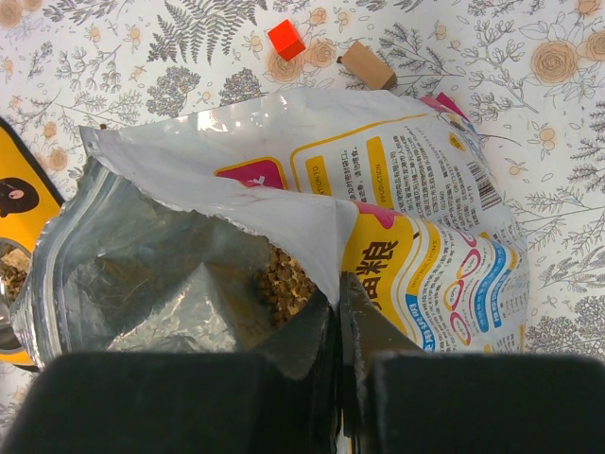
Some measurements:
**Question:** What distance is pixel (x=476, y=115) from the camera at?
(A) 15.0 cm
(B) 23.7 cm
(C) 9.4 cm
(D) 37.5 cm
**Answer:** (D) 37.5 cm

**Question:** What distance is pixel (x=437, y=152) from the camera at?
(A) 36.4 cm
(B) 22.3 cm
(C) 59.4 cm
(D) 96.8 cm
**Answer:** (B) 22.3 cm

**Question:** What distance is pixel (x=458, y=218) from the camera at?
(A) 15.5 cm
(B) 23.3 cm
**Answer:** (B) 23.3 cm

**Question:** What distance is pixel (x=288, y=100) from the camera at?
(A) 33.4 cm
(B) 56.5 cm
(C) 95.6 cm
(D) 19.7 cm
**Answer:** (D) 19.7 cm

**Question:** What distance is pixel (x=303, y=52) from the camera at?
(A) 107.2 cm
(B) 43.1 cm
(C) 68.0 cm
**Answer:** (B) 43.1 cm

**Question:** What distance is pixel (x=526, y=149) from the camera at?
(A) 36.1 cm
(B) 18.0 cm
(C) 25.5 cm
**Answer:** (A) 36.1 cm

